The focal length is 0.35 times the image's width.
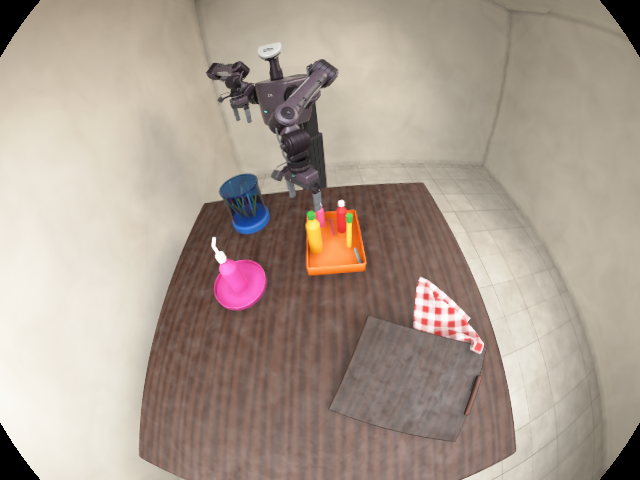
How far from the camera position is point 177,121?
52.69 inches

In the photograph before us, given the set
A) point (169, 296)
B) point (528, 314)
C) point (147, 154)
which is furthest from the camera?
point (528, 314)

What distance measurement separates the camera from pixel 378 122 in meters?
2.29

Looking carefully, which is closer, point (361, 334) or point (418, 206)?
point (361, 334)

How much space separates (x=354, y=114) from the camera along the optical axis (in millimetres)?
2221

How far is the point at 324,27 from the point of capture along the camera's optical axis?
1462mm

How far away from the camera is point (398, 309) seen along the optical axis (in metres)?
0.71

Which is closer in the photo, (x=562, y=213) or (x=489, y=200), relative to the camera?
(x=562, y=213)

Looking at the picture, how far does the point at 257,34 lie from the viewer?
147.0 cm

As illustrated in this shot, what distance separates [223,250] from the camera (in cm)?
96.4

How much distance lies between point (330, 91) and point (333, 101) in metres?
0.12

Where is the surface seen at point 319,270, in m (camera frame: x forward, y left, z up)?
(0.811, 0.002, -0.112)

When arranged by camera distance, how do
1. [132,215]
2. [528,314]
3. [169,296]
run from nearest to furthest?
[169,296] < [132,215] < [528,314]

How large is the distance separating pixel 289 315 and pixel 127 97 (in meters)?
1.53

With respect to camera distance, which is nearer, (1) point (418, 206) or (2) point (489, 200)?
(1) point (418, 206)

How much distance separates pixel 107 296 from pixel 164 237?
2.024 feet

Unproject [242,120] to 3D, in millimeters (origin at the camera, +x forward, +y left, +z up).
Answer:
(2206, 896, 1382)

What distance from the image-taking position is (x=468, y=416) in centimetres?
42.1

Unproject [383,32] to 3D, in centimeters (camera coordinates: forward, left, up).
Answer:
(147.4, -63.9, 208.9)

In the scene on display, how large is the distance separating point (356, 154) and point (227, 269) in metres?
2.38

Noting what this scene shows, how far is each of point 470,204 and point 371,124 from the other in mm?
1469

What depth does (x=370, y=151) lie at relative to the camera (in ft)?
8.49

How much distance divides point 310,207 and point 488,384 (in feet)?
3.55
